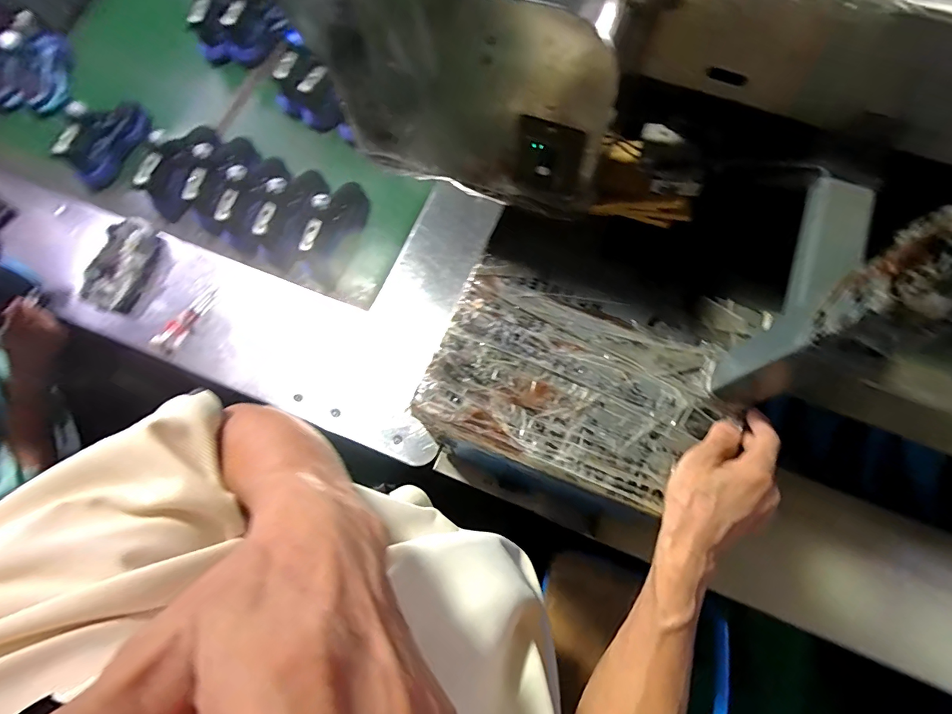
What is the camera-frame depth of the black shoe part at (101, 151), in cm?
94.7
